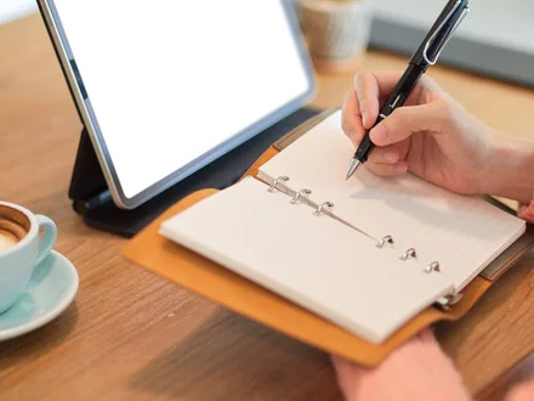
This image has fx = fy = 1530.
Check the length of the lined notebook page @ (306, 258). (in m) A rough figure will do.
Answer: About 0.16m.
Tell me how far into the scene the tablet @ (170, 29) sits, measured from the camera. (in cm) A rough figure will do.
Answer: About 110cm.
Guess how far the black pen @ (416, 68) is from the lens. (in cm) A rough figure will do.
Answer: About 105cm.
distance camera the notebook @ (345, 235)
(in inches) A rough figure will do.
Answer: About 38in.
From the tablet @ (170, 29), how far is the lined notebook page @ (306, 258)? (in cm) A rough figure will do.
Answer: About 25cm.
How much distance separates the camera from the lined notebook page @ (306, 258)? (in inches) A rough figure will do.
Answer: About 37in.
